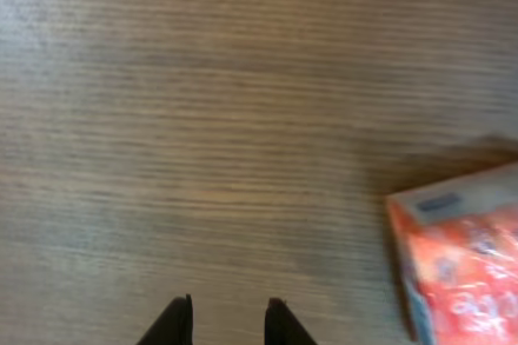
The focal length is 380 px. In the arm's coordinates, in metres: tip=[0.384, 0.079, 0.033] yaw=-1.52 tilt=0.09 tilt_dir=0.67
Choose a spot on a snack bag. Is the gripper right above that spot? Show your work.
Snack bag: pixel (503, 229)
Going straight down, the gripper lands at: (235, 225)
Offset right in the picture ≈ 0.074 m
Offset up in the picture ≈ 0.017 m
Picture right, in the arm's axes = (cos(yaw), sin(yaw)) = (cos(-1.52), sin(-1.52)) = (0.051, -0.999)
Picture up, in the arm's axes = (-sin(yaw), cos(yaw)) = (0.999, 0.051)
Move = offset right × picture right + offset up × picture up = 0.074 × (0.051, -0.999) + 0.017 × (0.999, 0.051) = (0.021, -0.073) m
New position = tip + move = (0.384, 0.079) + (0.021, -0.073) = (0.405, 0.006) m
Distance to move = √(0.021² + (-0.073)²) = 0.076 m
Lined up (within 0.02 m)? 0.076 ≥ 0.02, so no
